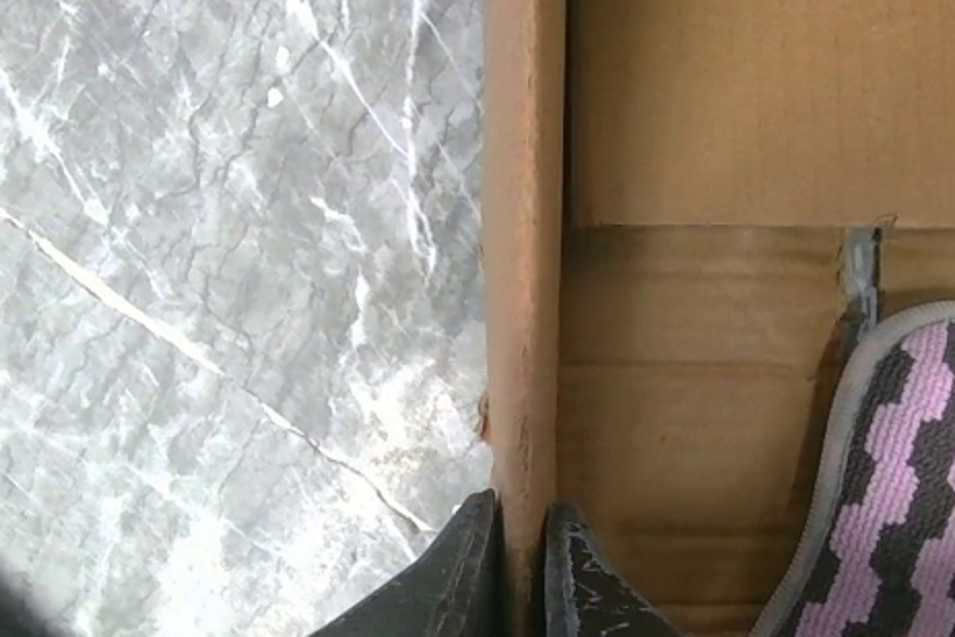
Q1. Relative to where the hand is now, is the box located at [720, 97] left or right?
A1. right

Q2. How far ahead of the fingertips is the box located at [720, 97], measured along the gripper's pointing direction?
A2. 0.10 metres

